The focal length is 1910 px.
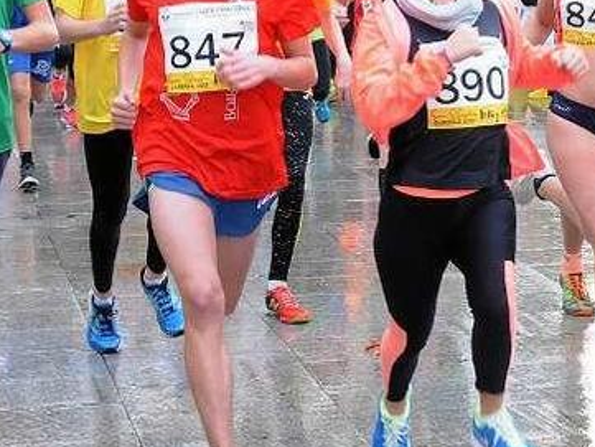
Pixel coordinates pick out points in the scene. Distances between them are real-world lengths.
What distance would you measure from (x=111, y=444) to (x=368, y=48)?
169 cm

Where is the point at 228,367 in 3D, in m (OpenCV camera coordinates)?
(-0.20, 0.42, 5.70)

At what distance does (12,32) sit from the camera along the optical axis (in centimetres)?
670

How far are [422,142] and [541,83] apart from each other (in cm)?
54

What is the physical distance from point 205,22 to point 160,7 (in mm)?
150

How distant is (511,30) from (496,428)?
3.99ft

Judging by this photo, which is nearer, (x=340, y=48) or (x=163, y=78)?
(x=163, y=78)

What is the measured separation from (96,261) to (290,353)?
2.88ft

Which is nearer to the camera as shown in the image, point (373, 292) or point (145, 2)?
point (145, 2)

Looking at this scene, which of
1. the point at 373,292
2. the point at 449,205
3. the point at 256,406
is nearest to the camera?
the point at 449,205

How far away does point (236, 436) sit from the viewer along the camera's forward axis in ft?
21.4

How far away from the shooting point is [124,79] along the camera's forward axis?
6351 mm

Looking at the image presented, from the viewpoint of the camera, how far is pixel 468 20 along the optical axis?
223 inches

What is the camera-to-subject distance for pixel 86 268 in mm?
9883

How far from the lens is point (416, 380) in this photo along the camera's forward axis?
726cm

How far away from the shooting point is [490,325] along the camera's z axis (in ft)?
18.7

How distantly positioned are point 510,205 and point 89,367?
244 centimetres

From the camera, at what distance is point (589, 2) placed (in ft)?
23.6

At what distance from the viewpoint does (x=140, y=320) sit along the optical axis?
850 centimetres

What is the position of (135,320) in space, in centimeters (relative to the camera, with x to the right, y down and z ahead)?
(-71, 43, 850)

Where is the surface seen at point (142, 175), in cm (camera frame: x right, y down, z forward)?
(-49, -15, 607)

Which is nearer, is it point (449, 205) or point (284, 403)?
point (449, 205)

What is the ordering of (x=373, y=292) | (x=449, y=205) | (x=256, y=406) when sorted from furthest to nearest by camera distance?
1. (x=373, y=292)
2. (x=256, y=406)
3. (x=449, y=205)
